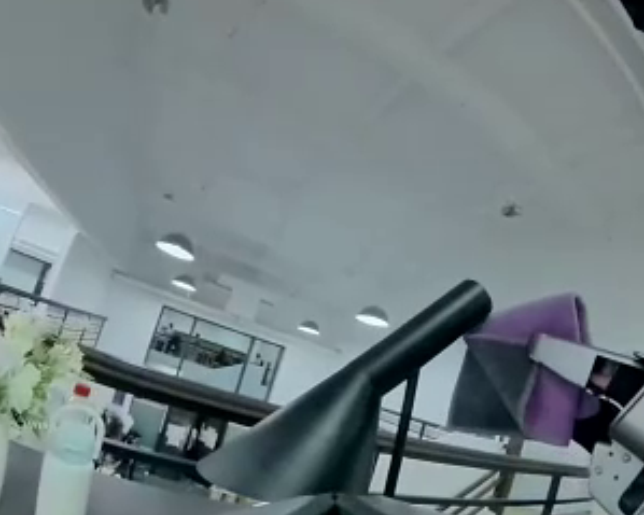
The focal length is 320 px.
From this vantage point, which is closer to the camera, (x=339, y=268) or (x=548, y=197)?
(x=548, y=197)

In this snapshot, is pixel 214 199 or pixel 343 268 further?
pixel 343 268

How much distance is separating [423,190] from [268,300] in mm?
4051

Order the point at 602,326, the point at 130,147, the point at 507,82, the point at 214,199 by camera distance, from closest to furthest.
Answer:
the point at 507,82
the point at 602,326
the point at 130,147
the point at 214,199

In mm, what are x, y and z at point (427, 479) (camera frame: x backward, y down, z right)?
(-2358, 1950, 951)

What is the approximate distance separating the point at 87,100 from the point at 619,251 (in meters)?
5.822

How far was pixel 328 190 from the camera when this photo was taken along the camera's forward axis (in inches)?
156.23

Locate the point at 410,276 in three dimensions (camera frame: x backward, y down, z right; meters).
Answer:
(-5.069, 0.283, 1.402)

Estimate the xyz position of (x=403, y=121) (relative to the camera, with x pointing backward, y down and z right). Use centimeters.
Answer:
(-295.1, -127.3, 73.5)

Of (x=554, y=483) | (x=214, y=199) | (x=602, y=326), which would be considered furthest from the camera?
(x=214, y=199)

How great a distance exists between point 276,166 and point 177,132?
1200 millimetres

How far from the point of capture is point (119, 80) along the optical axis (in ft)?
9.564

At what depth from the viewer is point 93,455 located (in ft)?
1.283

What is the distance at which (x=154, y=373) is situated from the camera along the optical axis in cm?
75.9

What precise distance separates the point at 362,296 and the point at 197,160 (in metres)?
3.550

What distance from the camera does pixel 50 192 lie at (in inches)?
126.93

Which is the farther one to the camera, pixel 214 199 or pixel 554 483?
pixel 214 199

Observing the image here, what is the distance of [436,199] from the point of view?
3.661 meters

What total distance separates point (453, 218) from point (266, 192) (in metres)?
2.349

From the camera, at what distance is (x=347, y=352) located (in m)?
7.376

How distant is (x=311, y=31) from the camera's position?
2418 mm

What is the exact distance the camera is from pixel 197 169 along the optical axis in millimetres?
4051

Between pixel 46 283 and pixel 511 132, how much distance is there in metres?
6.050
